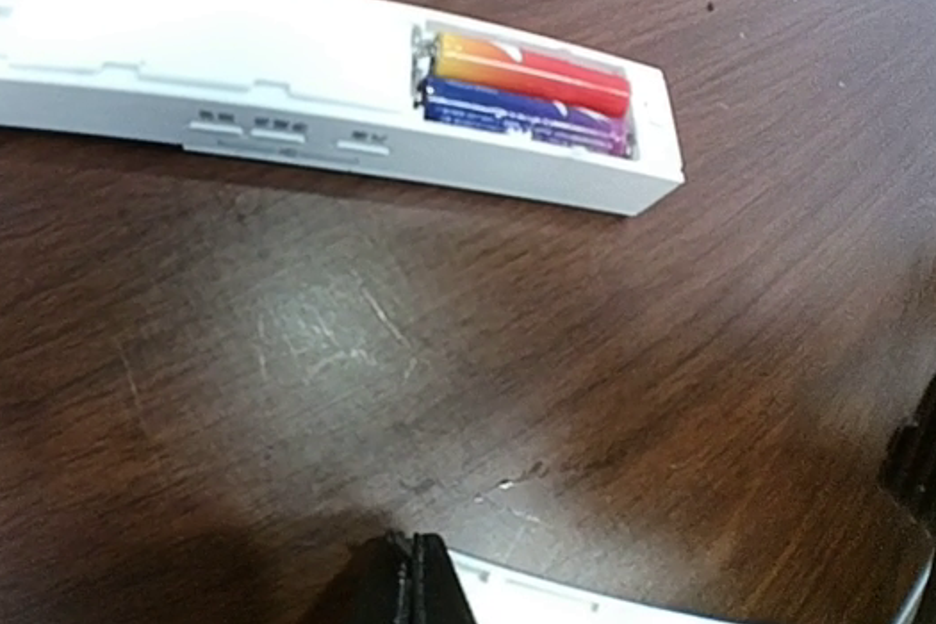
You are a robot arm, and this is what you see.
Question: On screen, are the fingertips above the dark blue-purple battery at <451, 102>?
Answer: no

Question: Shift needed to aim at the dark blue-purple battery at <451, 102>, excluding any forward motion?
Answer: 0.7 centimeters to the right, then 6.7 centimeters up

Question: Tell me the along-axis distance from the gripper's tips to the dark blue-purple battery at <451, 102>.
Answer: 4.4 centimeters

